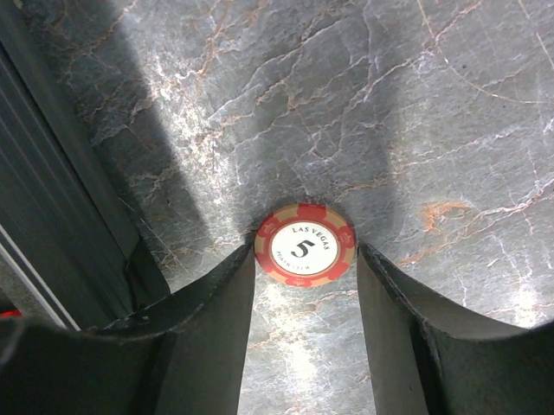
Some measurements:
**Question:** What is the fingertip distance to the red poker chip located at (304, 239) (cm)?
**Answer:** 0.9 cm

